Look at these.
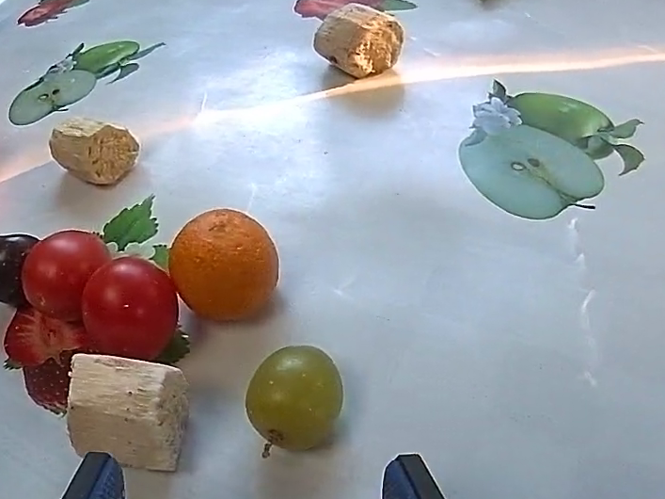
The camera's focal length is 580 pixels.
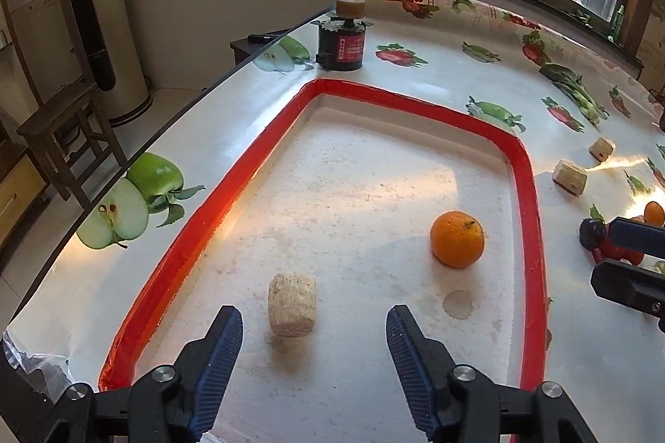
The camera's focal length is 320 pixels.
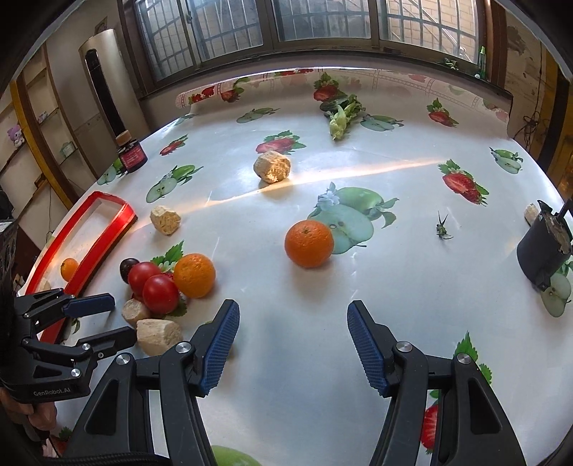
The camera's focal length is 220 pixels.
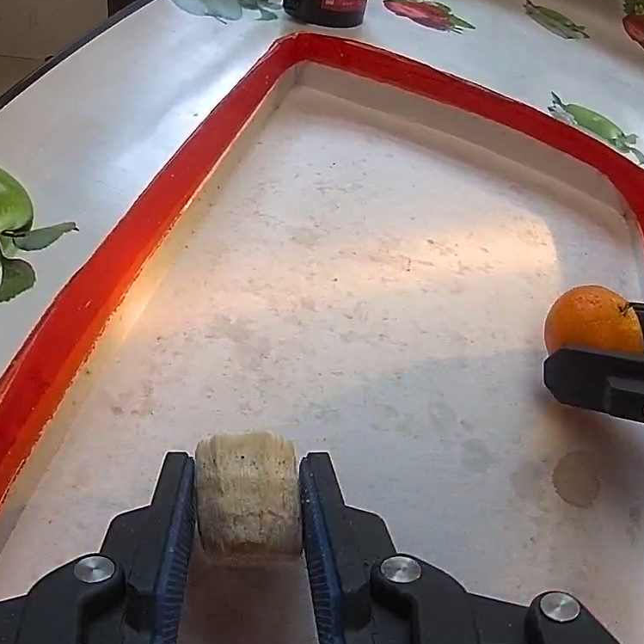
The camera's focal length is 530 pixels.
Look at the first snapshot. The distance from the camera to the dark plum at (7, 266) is 20.0 cm.
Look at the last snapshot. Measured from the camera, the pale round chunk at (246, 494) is 10.5 cm away.
